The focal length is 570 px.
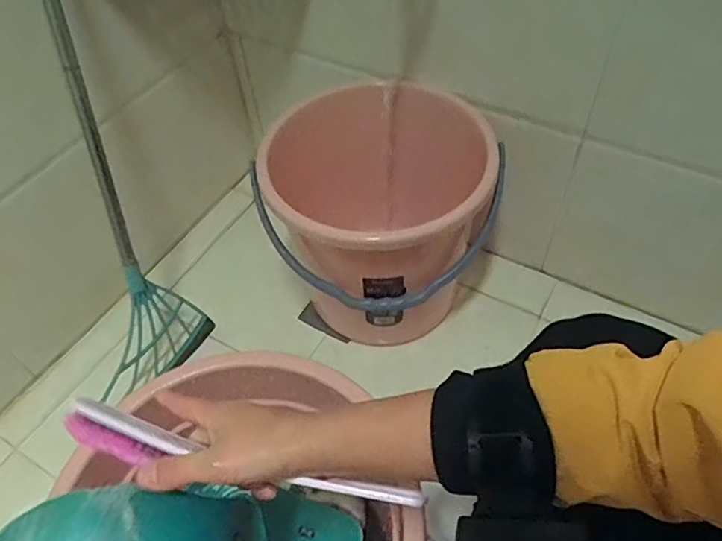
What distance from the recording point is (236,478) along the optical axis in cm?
34.0

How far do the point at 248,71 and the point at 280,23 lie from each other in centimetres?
14.1

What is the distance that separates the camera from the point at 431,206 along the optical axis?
0.838 meters

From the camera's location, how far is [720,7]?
16.98 inches

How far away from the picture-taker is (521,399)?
0.317 metres

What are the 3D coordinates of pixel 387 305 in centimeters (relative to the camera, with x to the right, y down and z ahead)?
(3.5, 4.7, 75.6)

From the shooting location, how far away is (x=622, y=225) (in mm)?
783

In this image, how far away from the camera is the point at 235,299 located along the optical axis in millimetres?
927

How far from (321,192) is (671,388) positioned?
0.594 metres

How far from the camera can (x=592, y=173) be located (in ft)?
2.438

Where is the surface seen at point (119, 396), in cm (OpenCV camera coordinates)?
(-34.8, 18.1, 82.0)

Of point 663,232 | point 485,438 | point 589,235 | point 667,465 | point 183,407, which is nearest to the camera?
point 667,465

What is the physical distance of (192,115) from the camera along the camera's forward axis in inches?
38.37

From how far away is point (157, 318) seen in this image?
835mm

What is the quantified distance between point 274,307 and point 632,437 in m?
0.696

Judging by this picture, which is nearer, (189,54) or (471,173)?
(471,173)

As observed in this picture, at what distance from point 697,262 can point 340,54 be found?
0.578m

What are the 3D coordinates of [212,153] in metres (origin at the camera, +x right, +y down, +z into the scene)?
(-0.270, -0.212, 1.032)

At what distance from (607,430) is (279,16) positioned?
2.513 ft

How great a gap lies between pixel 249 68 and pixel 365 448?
31.24 inches

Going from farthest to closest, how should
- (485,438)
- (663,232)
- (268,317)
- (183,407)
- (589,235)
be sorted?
(268,317)
(589,235)
(663,232)
(183,407)
(485,438)

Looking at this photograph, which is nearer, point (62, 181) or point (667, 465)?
point (667, 465)
